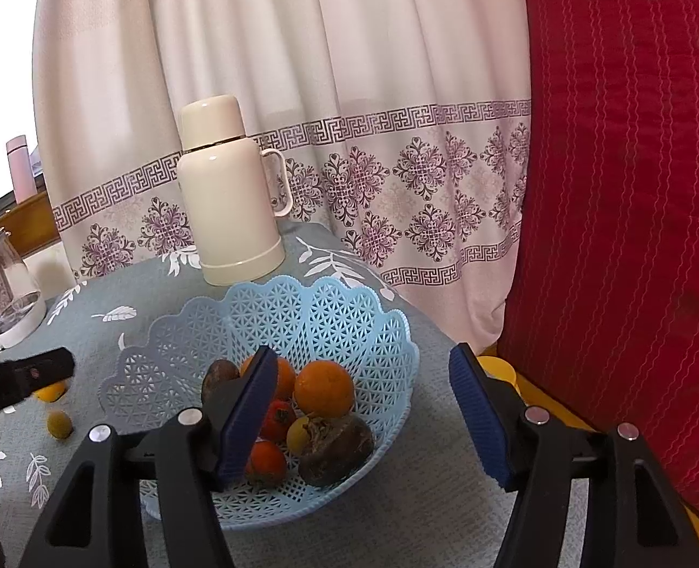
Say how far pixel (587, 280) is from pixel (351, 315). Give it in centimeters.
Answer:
83 cm
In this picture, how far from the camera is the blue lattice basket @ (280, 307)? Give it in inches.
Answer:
11 in
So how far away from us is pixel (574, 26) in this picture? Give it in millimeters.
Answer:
551 mm
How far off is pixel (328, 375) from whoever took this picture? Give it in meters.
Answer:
0.20 m
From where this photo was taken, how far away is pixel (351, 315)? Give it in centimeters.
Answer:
25 cm
